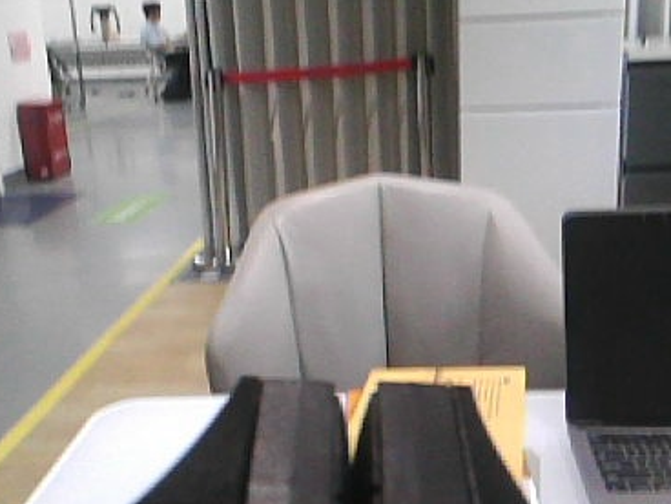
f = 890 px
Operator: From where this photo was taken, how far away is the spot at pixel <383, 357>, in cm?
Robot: approximately 124.0 centimetres
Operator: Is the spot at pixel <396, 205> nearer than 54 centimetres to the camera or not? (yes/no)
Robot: no
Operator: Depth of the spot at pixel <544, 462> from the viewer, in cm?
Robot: approximately 80.1 centimetres
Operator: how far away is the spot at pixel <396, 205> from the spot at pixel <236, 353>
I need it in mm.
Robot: approximately 305 millimetres
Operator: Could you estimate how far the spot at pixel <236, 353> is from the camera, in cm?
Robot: approximately 112.2 centimetres
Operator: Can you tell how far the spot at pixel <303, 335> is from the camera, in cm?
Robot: approximately 120.5 centimetres
